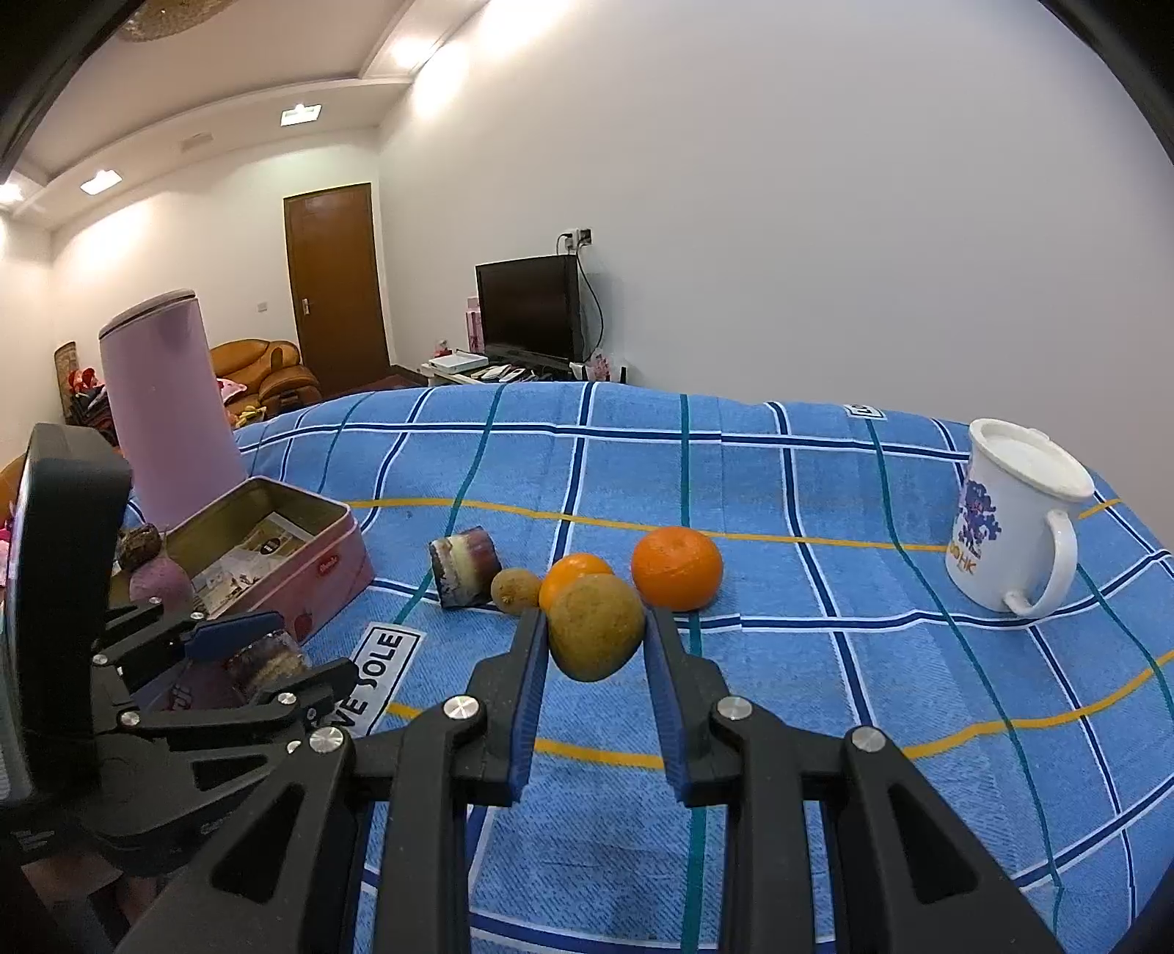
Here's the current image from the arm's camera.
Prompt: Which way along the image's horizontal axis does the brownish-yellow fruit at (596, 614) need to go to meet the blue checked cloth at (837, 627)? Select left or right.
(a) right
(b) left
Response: a

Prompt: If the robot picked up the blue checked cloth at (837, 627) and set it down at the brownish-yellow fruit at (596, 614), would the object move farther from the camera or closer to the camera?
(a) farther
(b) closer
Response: b

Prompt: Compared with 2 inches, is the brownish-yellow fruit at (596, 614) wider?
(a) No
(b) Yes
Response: a

